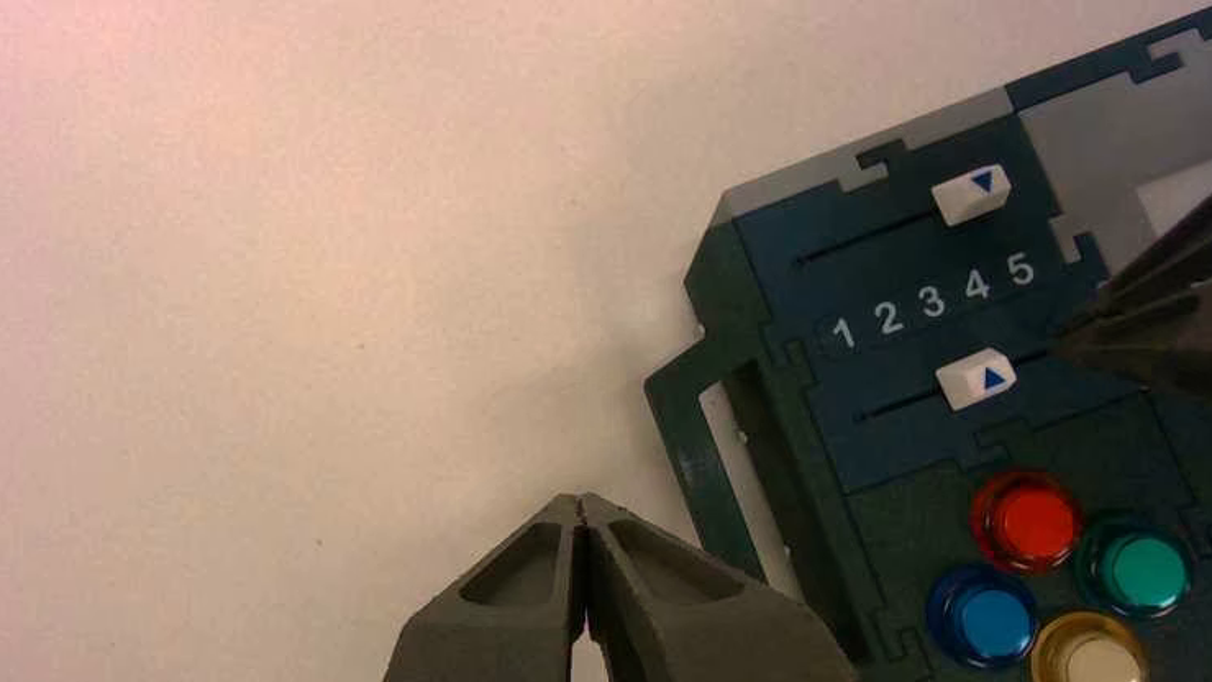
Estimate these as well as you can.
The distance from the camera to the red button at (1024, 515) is 216 mm.
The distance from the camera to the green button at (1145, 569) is 211 mm.
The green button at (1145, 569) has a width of 23 mm.
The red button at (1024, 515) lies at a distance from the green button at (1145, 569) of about 37 mm.
